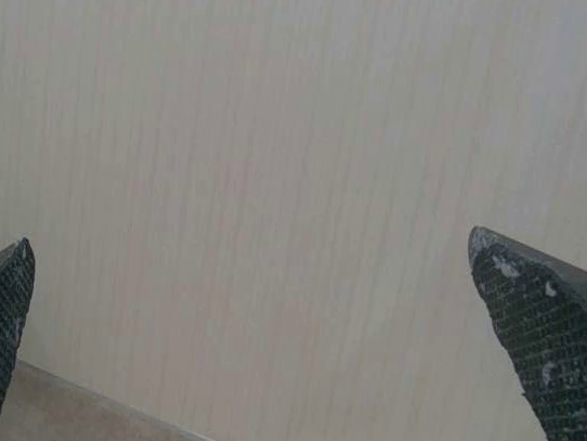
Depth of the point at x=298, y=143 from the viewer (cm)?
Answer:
Approximately 80.6 centimeters.
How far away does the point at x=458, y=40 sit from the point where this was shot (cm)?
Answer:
Depth: 76.5 centimeters.
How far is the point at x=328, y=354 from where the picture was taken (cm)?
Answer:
Around 84.1 centimeters.
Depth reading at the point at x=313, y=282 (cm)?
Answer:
About 82.9 centimeters.
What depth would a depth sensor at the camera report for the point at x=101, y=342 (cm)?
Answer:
Roughly 89.3 centimeters.
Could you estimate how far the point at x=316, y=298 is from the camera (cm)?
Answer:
Depth: 83.2 centimeters.
